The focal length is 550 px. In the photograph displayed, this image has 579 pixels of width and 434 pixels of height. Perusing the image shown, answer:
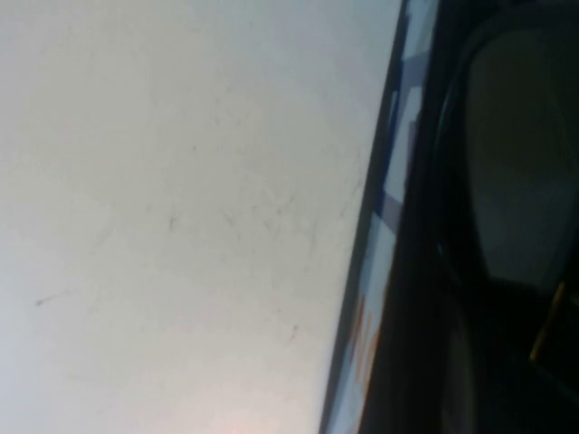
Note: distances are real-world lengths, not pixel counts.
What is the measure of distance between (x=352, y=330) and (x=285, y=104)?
0.217 ft

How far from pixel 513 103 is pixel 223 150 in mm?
75

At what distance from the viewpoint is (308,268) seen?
0.159 m

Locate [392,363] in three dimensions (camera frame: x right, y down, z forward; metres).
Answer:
(0.026, 0.033, 0.135)

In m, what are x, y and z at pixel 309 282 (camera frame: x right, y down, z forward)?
(0.006, 0.016, 0.160)

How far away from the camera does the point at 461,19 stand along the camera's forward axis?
0.124 meters

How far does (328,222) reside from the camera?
157 millimetres

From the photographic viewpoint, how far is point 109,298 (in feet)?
0.530

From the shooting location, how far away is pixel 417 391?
13.4 centimetres

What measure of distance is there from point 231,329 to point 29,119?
0.268 feet

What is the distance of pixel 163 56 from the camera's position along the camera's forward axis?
0.149 meters

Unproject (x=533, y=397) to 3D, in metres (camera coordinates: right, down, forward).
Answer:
(0.031, 0.021, 0.069)

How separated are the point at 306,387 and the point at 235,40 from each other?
0.335 feet

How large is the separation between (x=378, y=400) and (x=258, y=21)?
103 mm

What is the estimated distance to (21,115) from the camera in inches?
5.98

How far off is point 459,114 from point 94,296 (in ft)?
0.367

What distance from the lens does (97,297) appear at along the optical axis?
16.2cm

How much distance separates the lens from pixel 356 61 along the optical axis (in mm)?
149
